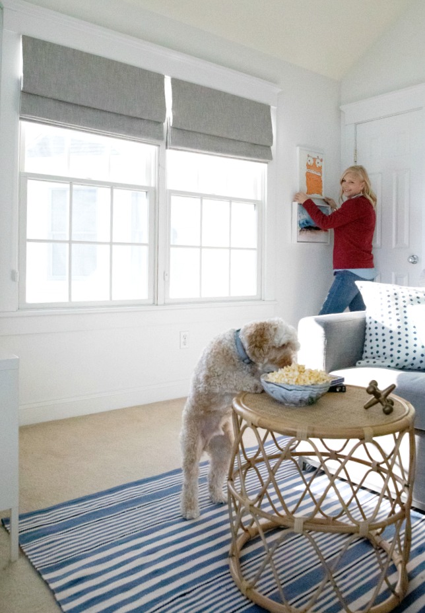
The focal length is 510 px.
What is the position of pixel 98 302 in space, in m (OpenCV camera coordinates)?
(-0.74, -0.03, 3.30)

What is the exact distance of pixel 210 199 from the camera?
3775mm

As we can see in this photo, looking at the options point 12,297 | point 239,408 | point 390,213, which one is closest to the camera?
point 239,408

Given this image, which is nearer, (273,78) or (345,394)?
(345,394)

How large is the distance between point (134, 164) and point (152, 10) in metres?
0.99

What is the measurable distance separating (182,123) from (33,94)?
1.00 metres

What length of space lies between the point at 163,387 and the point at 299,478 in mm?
1550

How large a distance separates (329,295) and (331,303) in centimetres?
8

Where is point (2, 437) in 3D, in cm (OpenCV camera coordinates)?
(-66, 41, 158)

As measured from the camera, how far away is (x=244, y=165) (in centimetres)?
396

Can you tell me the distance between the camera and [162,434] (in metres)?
2.86

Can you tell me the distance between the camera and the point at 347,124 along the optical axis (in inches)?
176

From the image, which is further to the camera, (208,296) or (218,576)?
(208,296)

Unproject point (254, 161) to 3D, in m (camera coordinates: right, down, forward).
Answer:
(0.33, -1.13, 3.97)

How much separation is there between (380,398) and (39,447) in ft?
6.08

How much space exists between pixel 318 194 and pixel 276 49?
3.92 ft

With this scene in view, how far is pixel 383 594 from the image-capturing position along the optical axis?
4.71 ft

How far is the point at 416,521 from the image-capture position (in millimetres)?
1850

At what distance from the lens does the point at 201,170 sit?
12.2 feet

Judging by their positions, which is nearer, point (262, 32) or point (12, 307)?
point (12, 307)

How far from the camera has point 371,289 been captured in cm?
254

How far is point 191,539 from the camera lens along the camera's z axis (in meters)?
1.74

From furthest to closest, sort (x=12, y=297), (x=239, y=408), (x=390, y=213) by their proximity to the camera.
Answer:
(x=390, y=213), (x=12, y=297), (x=239, y=408)
